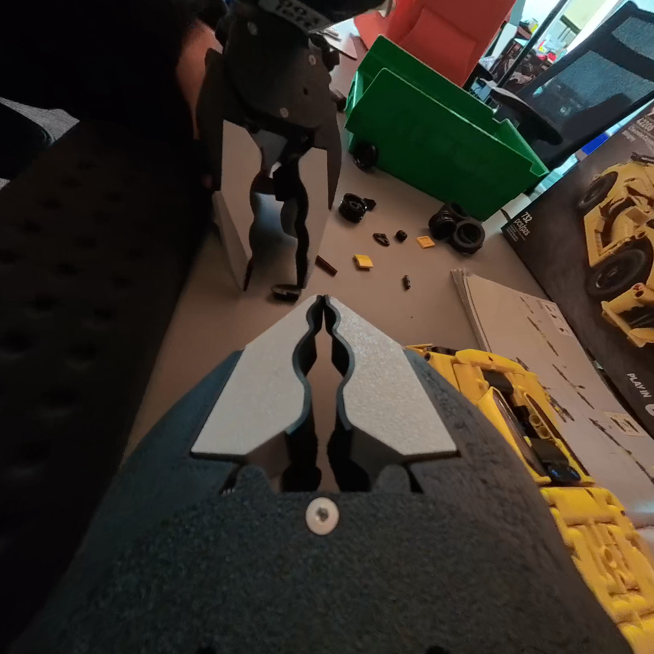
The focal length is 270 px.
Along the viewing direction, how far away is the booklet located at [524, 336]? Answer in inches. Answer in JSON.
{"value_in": 12.6}
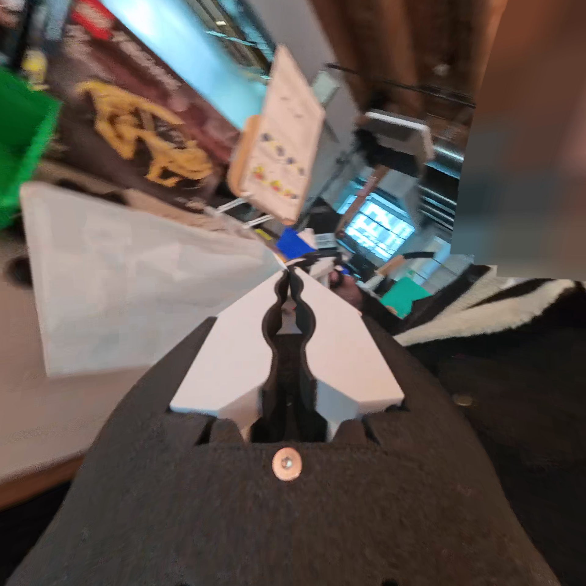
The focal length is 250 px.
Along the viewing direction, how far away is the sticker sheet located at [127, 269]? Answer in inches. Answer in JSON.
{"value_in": 4.7}
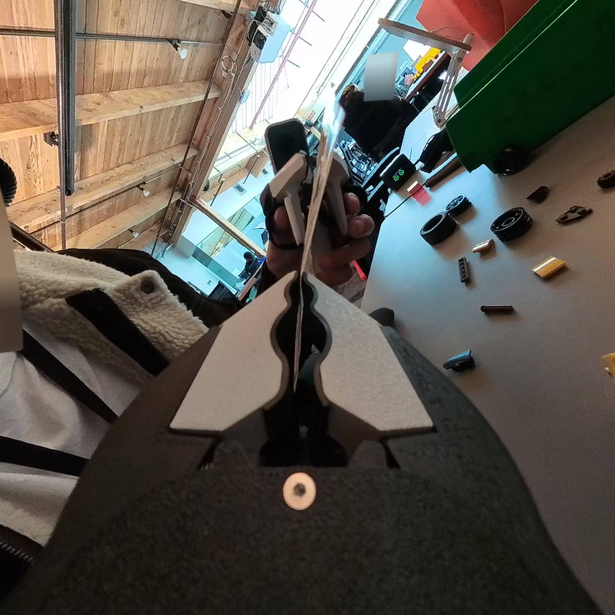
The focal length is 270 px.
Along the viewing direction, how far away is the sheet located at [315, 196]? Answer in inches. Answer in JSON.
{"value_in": 4.8}
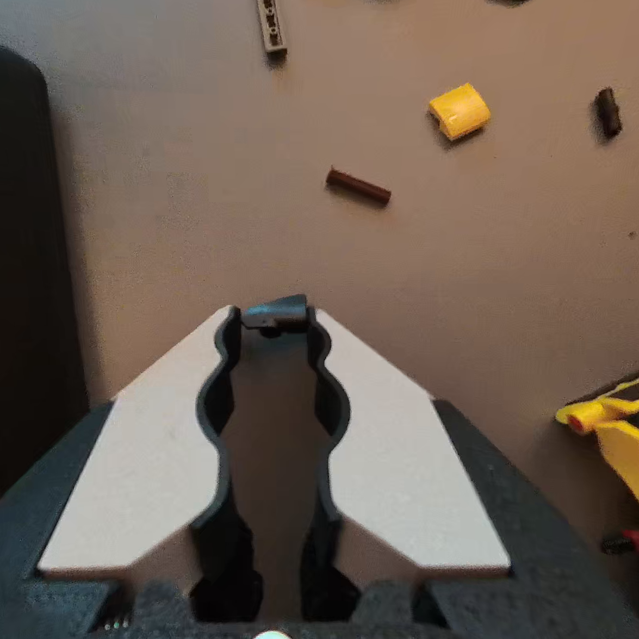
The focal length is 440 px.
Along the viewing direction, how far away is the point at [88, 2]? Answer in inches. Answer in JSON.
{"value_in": 7.0}
